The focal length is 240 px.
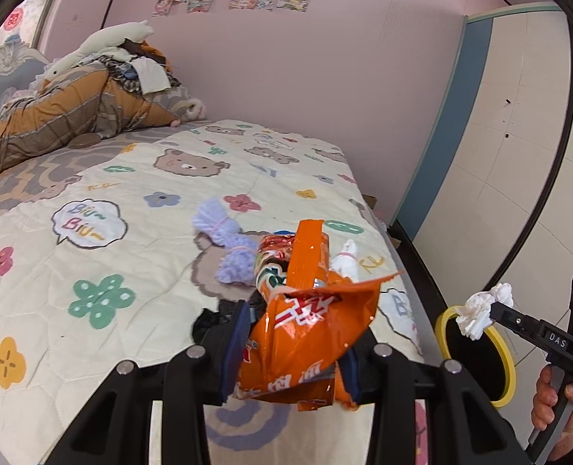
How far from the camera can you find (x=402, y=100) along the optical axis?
1.43m

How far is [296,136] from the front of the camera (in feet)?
4.99

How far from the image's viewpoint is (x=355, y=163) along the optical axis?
1.73m

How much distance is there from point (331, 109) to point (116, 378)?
1783 millimetres

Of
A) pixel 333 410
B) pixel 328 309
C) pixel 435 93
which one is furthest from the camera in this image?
pixel 435 93

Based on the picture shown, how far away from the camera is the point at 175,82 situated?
1.12 meters

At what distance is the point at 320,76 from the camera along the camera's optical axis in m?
1.42

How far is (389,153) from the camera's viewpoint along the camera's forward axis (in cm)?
165.0

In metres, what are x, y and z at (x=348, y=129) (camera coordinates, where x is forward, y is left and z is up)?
(1.598, -0.444, 0.746)

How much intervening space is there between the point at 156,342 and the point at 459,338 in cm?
63.7

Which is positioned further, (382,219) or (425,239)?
(382,219)

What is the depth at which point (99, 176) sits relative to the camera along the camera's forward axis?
1.574 ft

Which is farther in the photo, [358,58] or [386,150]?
[386,150]

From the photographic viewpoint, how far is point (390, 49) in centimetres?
123.4

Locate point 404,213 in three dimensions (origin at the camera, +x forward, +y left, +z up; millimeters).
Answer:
(1764, -937, 159)

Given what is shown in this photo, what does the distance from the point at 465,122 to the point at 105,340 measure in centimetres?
181.0

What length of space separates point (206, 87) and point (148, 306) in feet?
5.75

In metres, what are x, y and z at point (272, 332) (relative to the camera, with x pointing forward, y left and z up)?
(0.091, 0.006, -0.040)

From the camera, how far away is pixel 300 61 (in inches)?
53.92

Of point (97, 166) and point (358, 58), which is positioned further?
point (358, 58)

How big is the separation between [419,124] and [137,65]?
188.1cm

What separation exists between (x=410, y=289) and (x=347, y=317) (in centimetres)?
45.0

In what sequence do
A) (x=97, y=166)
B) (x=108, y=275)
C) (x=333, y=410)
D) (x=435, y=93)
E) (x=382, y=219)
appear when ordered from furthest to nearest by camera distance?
(x=382, y=219) > (x=435, y=93) > (x=97, y=166) > (x=108, y=275) > (x=333, y=410)
